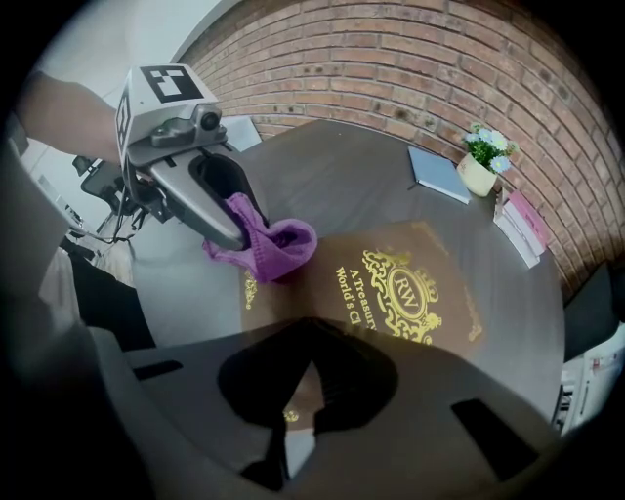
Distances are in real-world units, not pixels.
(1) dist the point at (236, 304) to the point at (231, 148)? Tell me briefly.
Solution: Around 7.0 in.
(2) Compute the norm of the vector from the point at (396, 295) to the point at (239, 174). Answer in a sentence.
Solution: My estimate is 7.3 in.
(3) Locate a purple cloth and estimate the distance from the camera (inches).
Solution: (270, 245), 3.8 in
